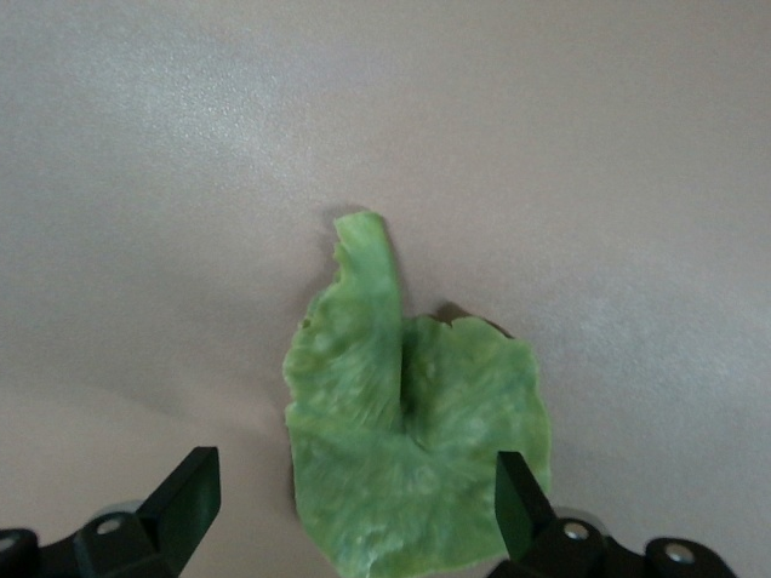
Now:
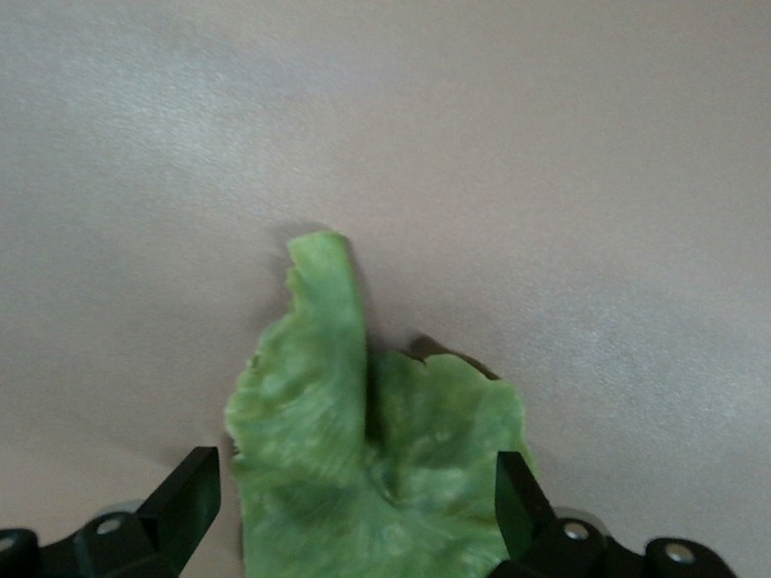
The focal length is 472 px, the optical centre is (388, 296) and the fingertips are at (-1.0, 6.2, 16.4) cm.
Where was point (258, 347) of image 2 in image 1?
[308, 311]
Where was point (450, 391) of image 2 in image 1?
[473, 350]
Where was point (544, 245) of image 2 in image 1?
[556, 223]
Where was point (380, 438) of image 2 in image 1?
[413, 390]
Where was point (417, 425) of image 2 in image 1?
[445, 380]
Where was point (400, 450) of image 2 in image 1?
[430, 401]
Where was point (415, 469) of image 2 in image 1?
[443, 418]
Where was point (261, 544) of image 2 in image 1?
[310, 483]
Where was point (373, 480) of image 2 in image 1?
[407, 427]
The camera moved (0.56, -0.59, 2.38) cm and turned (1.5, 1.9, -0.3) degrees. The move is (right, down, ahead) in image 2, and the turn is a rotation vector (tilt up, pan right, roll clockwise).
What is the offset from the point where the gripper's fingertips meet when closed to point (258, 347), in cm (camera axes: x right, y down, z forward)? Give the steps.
In image 1: (308, 311)
Lens distortion: small
Without the rotation = (308, 311) rotated by (-1.5, -1.9, 0.3) degrees = (292, 323)
Disparity in x = 292 - 258 = 34 px
Pixels from centre = 292 - 388 = -96 px
Depth = (focal length * move right - pixels from centre * move ahead) / disparity = (472 * 0.56 - (-96) * 2.38) / 34 = (264.32 - (-228.48)) / 34 = 492.8 / 34 = 14.5 cm
Right of the camera = (x - centre x) * depth / focal length = (258 - 388) * 14.5 / 472 = -4.0 cm
Down from the camera = (y - centre y) * depth / focal length = (347 - 296) * 14.5 / 472 = 1.6 cm
Offset = (right, down, depth) - fingertips = (-4.0, 1.6, 14.5) - (-1.0, 6.2, 16.4) = (-3.0, -4.6, -1.9) cm
Between the fingers? no
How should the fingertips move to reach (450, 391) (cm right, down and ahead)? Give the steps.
In image 1: (473, 350)
Lens distortion: small
Without the rotation = (473, 350) rotated by (-1.5, -1.9, 0.3) degrees = (457, 363)
Disparity in y = 363 - 391 = -28 px
Pixels from centre = 363 - 296 = 67 px
Depth = (focal length * move down - pixels from centre * move ahead) / disparity = (472 * (-0.59) - 67 * 2.38) / (-28) = (-278.48 - 159.46) / (-28) = -437.94 / (-28) = 15.6 cm
Right of the camera = (x - centre x) * depth / focal length = (450 - 388) * 15.6 / 472 = 2.0 cm
Down from the camera = (y - centre y) * depth / focal length = (391 - 296) * 15.6 / 472 = 3.1 cm
Offset = (right, down, depth) - fingertips = (2.0, 3.1, 15.6) - (-1.0, 6.2, 16.4) = (3.0, -3.1, -0.8) cm
Between the fingers? no
